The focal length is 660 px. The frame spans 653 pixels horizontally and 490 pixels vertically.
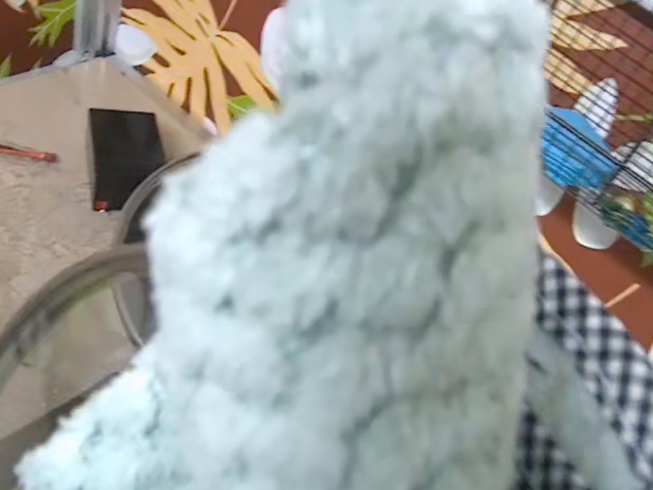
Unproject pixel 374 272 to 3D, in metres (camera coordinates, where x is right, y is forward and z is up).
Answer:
(0.004, 0.053, -0.002)

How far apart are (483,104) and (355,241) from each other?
0.62 inches

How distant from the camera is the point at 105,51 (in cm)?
88.6

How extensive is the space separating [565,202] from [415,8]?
593mm

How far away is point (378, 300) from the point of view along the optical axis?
0.05 m

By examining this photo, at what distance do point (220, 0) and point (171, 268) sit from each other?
744mm

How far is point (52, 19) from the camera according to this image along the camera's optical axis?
2.718 ft

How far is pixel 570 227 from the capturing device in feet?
2.01

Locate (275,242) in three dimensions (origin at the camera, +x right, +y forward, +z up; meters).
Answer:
(-0.004, 0.054, 0.000)

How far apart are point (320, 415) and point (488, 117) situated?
0.03m

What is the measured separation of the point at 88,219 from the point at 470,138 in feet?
2.15

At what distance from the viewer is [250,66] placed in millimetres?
767

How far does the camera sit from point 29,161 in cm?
69.0

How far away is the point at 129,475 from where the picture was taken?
0.09 m

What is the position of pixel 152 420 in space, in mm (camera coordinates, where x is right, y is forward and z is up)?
(-23, 91, -22)

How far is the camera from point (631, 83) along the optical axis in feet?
1.72

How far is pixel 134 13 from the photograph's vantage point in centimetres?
84.6
